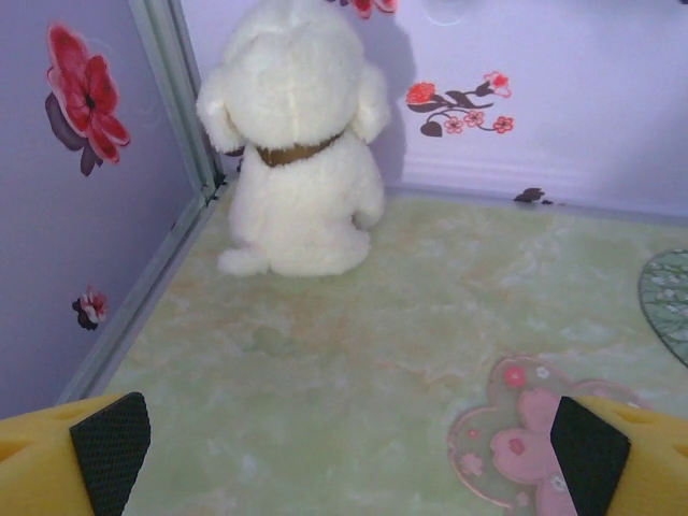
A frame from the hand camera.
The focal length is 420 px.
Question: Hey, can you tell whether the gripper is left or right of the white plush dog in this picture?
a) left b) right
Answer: b

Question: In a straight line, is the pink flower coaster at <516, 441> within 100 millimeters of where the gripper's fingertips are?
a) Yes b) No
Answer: b

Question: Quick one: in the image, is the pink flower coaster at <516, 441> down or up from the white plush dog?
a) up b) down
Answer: b

